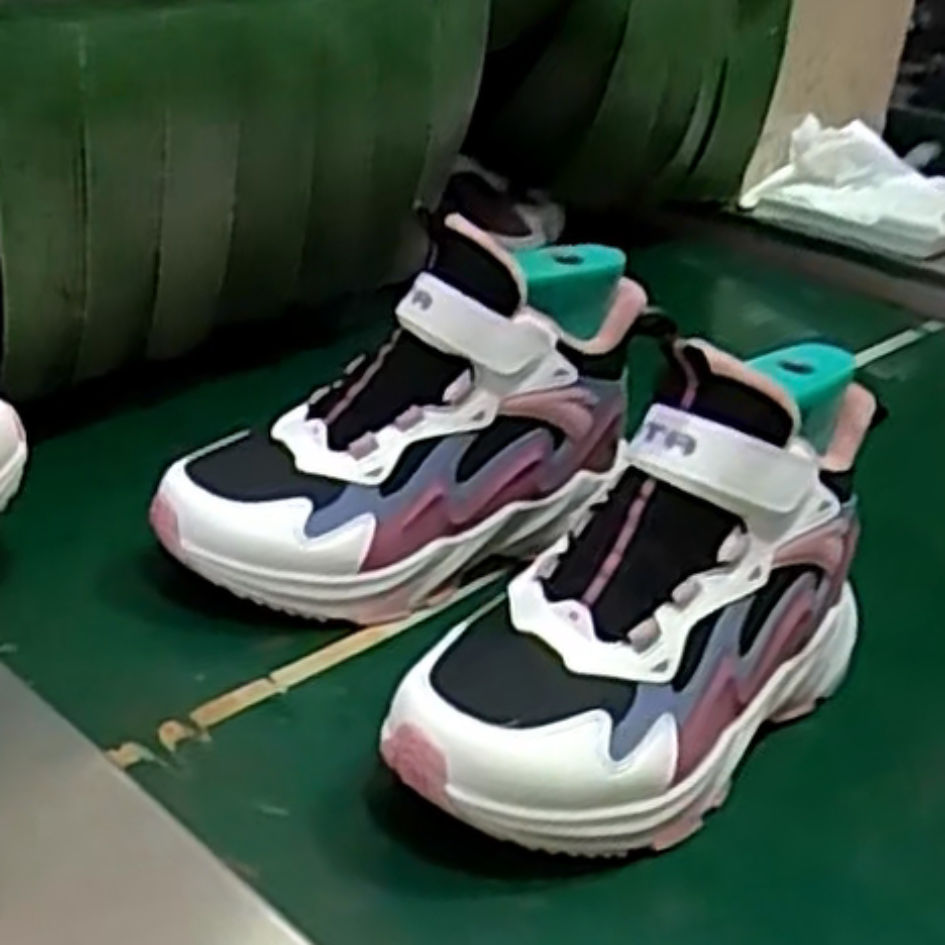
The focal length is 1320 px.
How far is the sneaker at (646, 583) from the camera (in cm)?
49.0
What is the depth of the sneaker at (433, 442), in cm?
60.3
